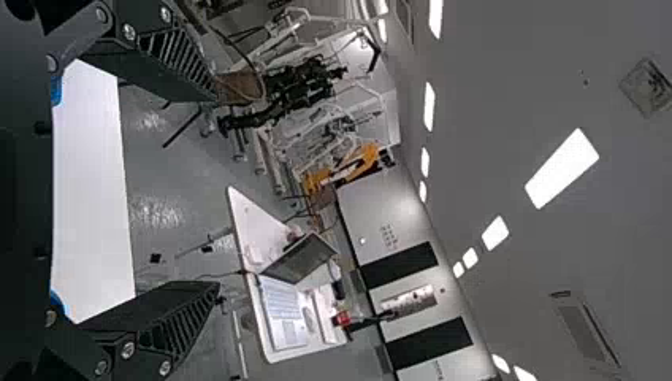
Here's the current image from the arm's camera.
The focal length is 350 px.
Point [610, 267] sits 270.4 centimeters from the camera.
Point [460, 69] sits 411.2 centimeters from the camera.
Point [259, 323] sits 101.4 centimeters from the camera.
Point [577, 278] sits 326.7 centimeters from the camera.
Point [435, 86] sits 524.4 centimeters from the camera.
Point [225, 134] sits 356.9 centimeters from the camera.
